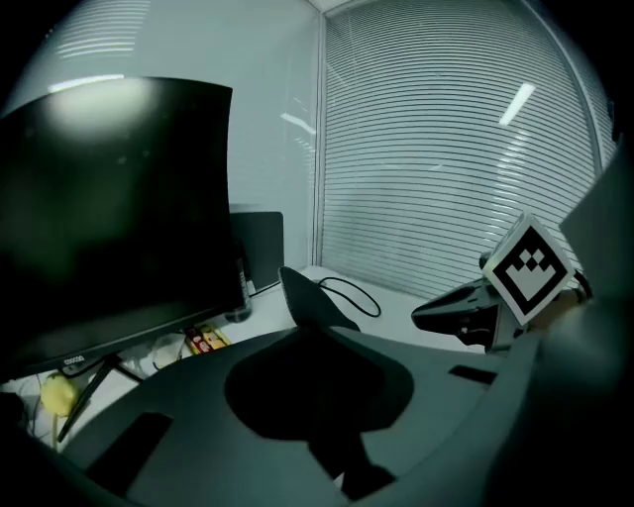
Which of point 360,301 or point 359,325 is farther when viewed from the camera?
point 360,301

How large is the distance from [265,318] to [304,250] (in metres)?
0.38

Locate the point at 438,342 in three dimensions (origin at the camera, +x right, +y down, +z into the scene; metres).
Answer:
(0.296, 0.212, 0.269)

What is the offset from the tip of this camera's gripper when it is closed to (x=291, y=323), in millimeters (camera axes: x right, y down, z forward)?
(-65, 113, 227)

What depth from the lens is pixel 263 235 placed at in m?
0.41

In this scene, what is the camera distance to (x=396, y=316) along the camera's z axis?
36.8 cm

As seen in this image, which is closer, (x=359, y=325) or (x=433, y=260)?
(x=359, y=325)

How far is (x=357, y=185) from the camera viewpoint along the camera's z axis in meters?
0.54

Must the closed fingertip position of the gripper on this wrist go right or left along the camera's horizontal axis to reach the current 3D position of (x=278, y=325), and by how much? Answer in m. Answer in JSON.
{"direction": "left", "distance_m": 0.094}

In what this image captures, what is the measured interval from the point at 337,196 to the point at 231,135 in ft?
1.47

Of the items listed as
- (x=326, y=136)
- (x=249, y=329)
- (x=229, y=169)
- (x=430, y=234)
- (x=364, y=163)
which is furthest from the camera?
(x=326, y=136)

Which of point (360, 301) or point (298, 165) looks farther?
point (298, 165)

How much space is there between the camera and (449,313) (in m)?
0.13

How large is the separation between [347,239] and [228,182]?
485 mm

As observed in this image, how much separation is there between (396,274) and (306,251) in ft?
1.30

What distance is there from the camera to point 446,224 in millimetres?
382

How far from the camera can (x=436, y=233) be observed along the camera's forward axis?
1.338ft

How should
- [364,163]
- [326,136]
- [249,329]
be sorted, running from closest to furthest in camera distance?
[249,329]
[364,163]
[326,136]

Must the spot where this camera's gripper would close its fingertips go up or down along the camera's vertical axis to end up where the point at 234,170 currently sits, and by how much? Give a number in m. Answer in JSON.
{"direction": "up", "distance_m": 0.286}

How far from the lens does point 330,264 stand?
2.376 ft

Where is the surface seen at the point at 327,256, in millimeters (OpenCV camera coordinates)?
(58, 13, 726)

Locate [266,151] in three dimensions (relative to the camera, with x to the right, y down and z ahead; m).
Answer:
(-0.155, -0.332, 0.411)

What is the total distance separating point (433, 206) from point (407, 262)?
0.21 m

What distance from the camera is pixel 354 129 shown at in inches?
19.01

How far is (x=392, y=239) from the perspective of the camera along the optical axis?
1.661ft

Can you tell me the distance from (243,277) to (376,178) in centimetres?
53.6

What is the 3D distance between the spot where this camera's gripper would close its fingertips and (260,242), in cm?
35.5
